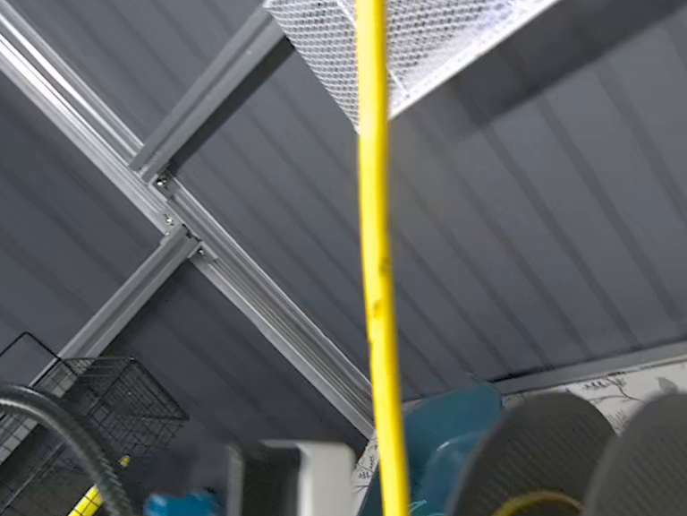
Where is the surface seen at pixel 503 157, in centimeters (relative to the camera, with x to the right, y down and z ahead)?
(15.1, -8.6, 56.3)

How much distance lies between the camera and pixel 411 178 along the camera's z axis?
63.3 cm

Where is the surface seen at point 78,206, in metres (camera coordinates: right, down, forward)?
(-0.317, -0.053, 0.775)

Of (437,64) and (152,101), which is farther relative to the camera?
(152,101)

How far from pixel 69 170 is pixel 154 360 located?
239mm

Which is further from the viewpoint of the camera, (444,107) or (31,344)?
(31,344)

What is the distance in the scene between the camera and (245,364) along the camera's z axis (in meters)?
0.845

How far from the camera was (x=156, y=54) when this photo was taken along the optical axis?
27.64 inches

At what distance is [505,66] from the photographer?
1.670 feet

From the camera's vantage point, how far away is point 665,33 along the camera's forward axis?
43.2 cm

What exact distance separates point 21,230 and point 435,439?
0.526m

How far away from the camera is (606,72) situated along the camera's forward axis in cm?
46.9

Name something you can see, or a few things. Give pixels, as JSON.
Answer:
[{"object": "cable", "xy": [374, 218]}]

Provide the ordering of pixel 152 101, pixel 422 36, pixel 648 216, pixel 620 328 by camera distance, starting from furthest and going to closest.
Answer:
pixel 152 101, pixel 620 328, pixel 648 216, pixel 422 36

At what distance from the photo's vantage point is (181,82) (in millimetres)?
709

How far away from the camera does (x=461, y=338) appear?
0.755 meters

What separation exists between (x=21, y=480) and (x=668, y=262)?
679 mm

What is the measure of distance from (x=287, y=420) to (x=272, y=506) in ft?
2.287
